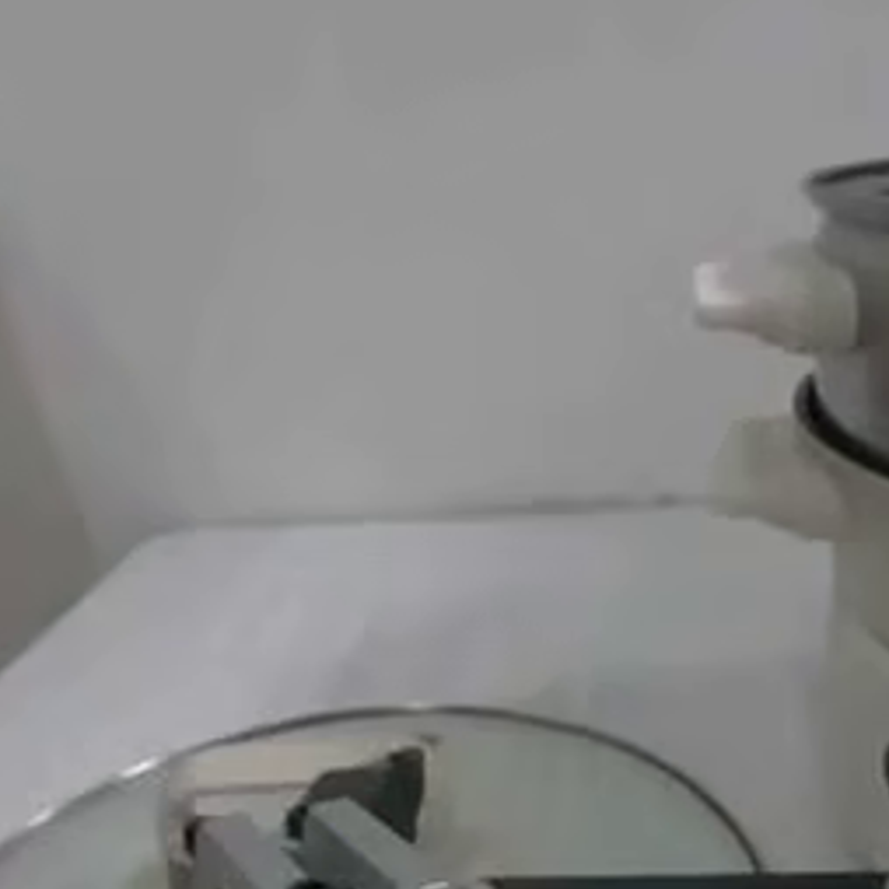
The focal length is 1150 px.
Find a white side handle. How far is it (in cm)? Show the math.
Pixel: (778, 295)
Endpoints: (694, 297), (855, 297)
Size in the image = 855 - 694 = 161 px
Actual size ≈ 4.5 cm
Distance from the camera = focal length * actual size / size in the image = 1150 * 4.5 / 161 = 32.1 cm
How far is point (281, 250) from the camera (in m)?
0.688
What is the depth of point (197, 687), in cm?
53.7
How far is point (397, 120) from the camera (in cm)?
66.2
